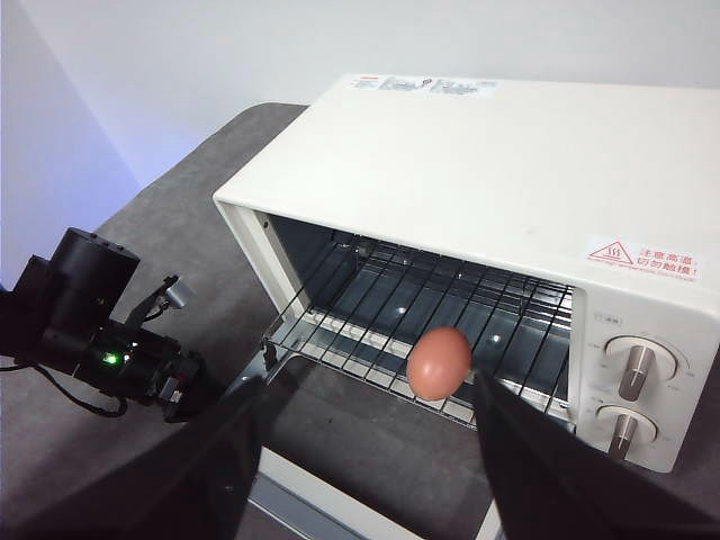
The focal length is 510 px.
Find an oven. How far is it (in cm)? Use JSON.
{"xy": [536, 218], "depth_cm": 30.7}
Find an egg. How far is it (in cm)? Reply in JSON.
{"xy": [439, 362], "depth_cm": 36.9}
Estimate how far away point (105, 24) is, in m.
1.004
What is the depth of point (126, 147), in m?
1.318
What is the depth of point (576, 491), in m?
0.073
